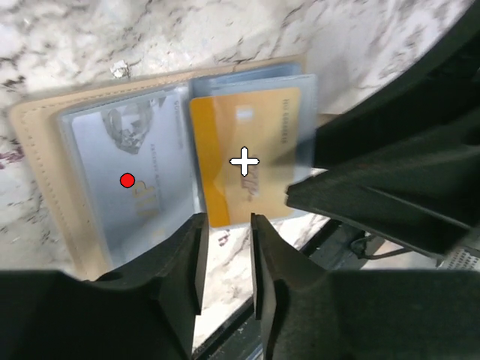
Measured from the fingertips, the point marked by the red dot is 2 in away.
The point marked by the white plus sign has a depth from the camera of 6 in.
